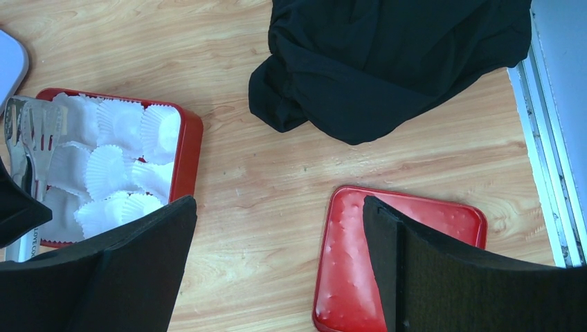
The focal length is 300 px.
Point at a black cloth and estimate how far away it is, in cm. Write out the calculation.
Position in the image: (387, 62)
Opposite edges: (253, 72), (489, 72)
Size in pixels = 489 − 253 = 236 px
Real size ≈ 27.6 cm
Depth = focal length × real size / size in pixels = 300 × 27.6 / 236 = 35.1 cm
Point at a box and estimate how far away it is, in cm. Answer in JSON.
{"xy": [190, 145], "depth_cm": 35.6}
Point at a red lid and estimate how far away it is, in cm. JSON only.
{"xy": [353, 270], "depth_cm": 36.9}
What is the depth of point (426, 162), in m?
0.367
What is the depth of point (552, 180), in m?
0.374
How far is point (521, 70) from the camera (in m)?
0.382
